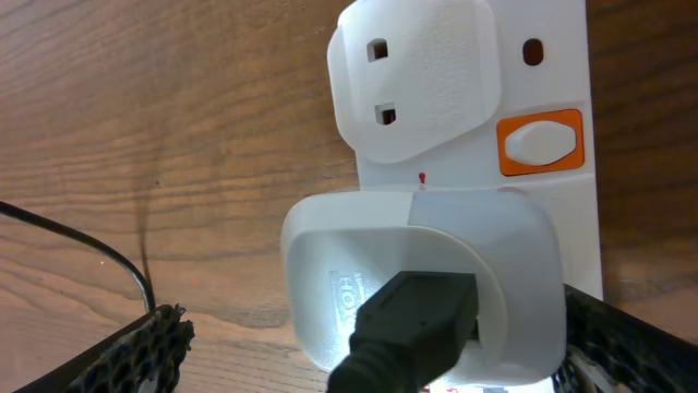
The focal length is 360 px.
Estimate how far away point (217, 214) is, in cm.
17.7
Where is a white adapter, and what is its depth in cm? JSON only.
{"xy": [459, 72], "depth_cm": 9.3}
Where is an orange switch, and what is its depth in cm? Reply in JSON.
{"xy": [568, 116], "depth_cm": 9.1}
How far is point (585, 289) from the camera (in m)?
0.097
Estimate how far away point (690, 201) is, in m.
0.099
